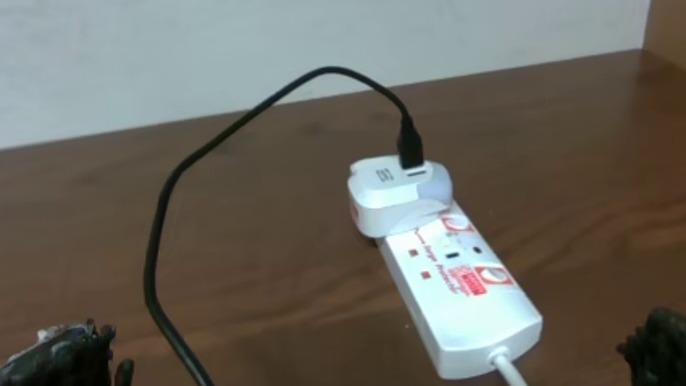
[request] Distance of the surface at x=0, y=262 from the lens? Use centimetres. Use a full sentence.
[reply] Looking through the camera, the surface at x=0, y=262 is about 41.6 centimetres away.
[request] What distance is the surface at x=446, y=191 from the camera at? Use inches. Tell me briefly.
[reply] The surface at x=446, y=191 sits 13.9 inches from the camera.
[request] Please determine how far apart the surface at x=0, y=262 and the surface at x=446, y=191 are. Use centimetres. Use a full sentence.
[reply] In the real scene, the surface at x=0, y=262 and the surface at x=446, y=191 are separated by 34.6 centimetres, point to point.
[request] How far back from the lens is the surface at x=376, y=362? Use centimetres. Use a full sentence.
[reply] Relative to the camera, the surface at x=376, y=362 sits at a depth of 30.0 centimetres.
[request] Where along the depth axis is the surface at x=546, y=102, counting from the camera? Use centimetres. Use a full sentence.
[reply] The estimated depth of the surface at x=546, y=102 from the camera is 56.2 centimetres.
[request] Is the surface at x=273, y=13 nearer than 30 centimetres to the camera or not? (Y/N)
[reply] N.
